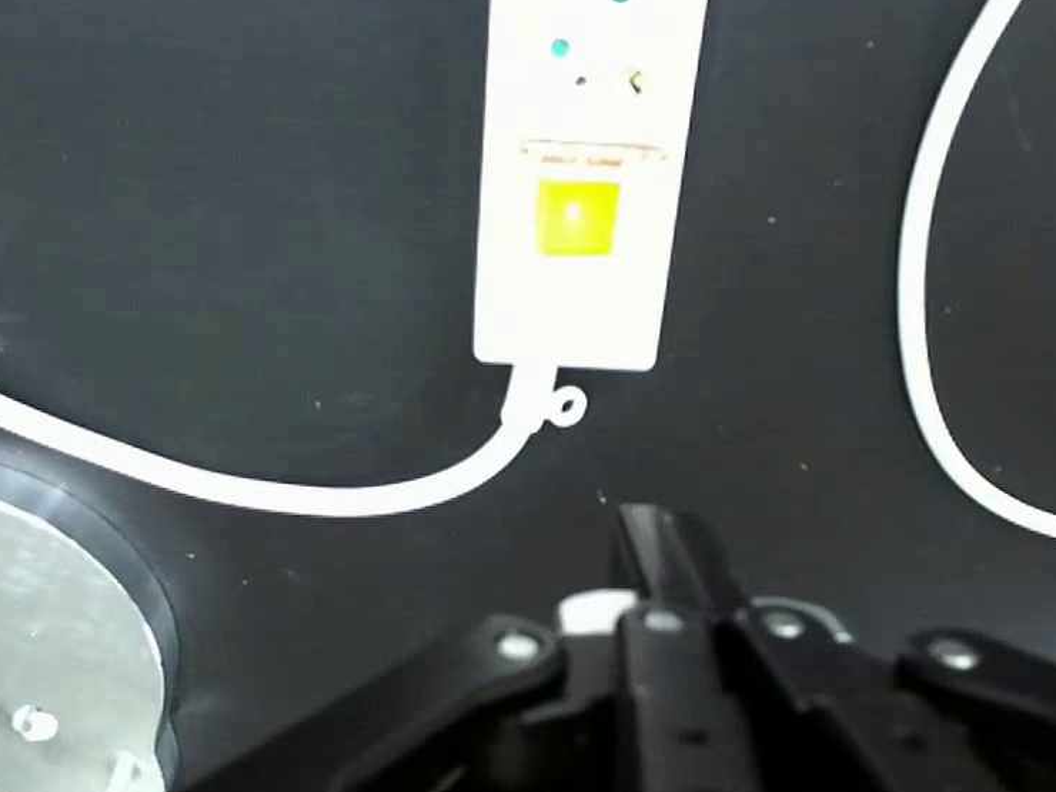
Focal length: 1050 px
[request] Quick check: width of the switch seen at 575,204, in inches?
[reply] 0.8in
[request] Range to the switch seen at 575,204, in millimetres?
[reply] 264mm
